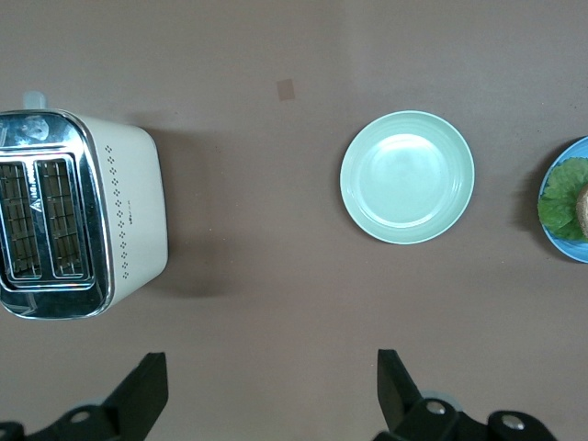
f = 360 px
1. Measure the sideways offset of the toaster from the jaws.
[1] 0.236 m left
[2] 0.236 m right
1
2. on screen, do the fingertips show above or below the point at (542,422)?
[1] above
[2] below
1
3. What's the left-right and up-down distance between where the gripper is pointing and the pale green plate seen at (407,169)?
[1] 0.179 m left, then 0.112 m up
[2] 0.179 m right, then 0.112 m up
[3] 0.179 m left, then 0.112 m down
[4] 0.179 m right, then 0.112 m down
2
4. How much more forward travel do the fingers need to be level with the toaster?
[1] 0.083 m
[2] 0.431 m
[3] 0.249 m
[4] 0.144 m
3
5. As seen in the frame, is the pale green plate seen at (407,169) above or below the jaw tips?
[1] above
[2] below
1
